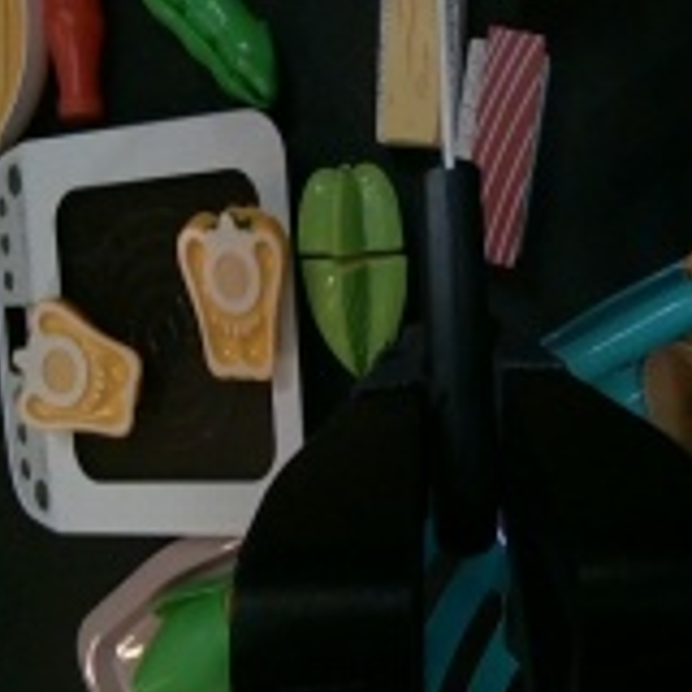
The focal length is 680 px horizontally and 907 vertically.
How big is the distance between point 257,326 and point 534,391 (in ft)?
0.739

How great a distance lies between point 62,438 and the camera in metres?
0.383

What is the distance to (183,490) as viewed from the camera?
14.28 inches

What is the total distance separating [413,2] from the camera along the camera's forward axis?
0.297 metres

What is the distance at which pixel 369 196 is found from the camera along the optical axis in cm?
31.3

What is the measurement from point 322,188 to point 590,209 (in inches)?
5.04

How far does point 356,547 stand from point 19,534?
0.423 meters

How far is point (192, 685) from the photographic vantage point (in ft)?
1.205

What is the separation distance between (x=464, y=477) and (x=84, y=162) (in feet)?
1.002

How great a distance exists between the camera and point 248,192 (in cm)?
33.1

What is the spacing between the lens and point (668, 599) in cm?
7.0

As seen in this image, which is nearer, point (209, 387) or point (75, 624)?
point (209, 387)

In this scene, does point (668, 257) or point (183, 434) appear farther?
point (183, 434)

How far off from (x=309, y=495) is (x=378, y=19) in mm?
285

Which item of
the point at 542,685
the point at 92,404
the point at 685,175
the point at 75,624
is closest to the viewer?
the point at 542,685

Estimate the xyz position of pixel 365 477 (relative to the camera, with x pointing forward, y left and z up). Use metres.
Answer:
(0.088, -0.003, -0.013)

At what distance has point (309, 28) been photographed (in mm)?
346

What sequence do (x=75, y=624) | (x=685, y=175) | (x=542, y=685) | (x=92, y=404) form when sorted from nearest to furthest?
(x=542, y=685), (x=685, y=175), (x=92, y=404), (x=75, y=624)

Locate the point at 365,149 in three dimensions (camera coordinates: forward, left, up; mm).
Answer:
(343, -10, 75)

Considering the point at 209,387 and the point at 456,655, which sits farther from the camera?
the point at 209,387

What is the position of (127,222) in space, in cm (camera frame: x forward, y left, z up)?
(35.6, 11.0, 4.7)

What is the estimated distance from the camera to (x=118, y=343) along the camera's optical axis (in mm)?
344

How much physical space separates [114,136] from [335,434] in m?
0.291
